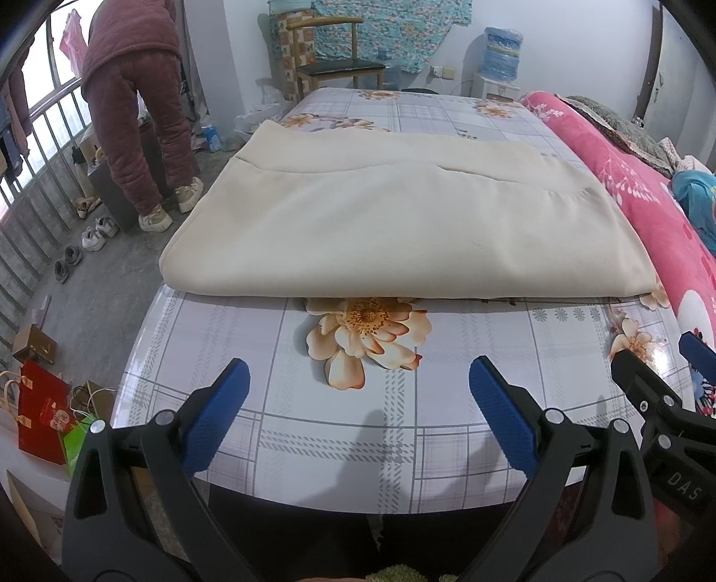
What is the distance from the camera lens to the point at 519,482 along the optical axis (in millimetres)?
125

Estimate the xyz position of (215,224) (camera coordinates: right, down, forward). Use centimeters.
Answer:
(-13.7, -5.8, 22.9)

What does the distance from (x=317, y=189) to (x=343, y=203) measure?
1.59 inches

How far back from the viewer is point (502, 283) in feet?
0.602

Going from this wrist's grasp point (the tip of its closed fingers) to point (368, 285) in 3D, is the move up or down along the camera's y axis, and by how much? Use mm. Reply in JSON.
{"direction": "up", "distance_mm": 35}

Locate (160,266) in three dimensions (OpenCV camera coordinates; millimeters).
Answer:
(-176, -17, 196)

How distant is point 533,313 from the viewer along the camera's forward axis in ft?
0.656

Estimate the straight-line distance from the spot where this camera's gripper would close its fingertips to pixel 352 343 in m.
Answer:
0.062

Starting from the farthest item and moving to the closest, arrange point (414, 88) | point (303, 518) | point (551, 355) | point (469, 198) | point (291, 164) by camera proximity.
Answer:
point (414, 88) → point (291, 164) → point (469, 198) → point (551, 355) → point (303, 518)

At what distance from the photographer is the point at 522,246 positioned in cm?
19.2

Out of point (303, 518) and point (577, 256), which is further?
point (577, 256)

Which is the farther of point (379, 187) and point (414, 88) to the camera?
point (414, 88)

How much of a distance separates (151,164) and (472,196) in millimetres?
1296

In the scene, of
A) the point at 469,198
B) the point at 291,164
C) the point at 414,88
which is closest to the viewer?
the point at 469,198

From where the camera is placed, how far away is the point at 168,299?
21.5cm

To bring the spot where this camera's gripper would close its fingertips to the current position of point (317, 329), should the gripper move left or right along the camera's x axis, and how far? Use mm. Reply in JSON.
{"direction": "left", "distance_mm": 31}

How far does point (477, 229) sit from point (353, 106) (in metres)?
0.437

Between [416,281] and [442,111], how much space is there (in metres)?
0.467

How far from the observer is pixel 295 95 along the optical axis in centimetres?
148.0

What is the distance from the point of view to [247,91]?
50.53 inches

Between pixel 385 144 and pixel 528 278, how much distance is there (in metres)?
0.234

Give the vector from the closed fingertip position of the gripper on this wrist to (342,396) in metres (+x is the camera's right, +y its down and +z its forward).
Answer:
(-0.011, 0.038, 0.040)

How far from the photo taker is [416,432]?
154 millimetres

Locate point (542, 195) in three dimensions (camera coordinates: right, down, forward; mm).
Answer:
(206, -101, 249)

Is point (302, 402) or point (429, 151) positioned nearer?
point (302, 402)

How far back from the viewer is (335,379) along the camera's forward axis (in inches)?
6.98

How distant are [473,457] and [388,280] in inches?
5.34
